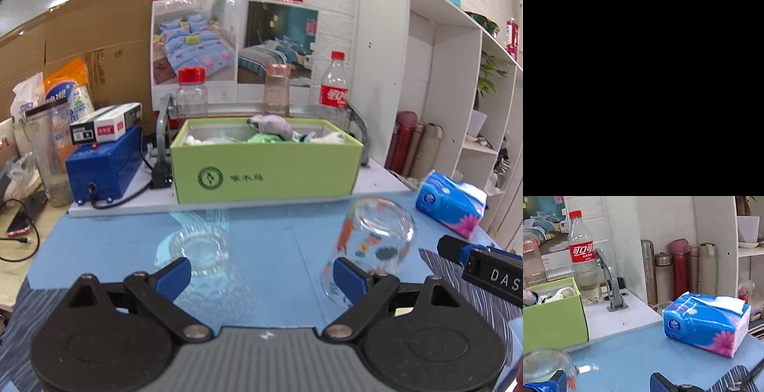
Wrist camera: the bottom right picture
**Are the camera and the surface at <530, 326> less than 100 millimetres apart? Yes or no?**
No.

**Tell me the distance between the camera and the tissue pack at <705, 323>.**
335 millimetres.

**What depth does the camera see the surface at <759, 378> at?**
272 millimetres.

